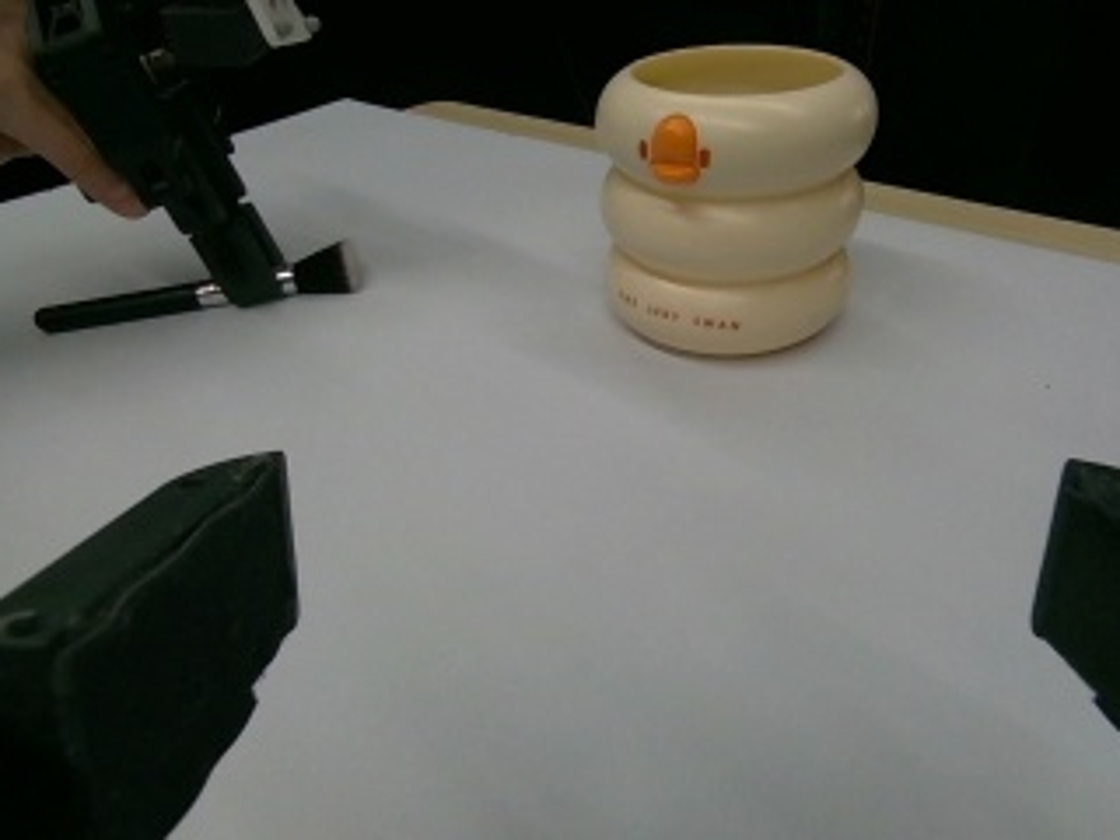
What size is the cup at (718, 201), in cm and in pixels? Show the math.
Real size ≈ 9.8 cm
Edges: (600, 201), (862, 201)
Apparent size = 862 − 600 = 262 px
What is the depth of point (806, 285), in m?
0.285
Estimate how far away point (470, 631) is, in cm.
20.7
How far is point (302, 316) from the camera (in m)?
0.355
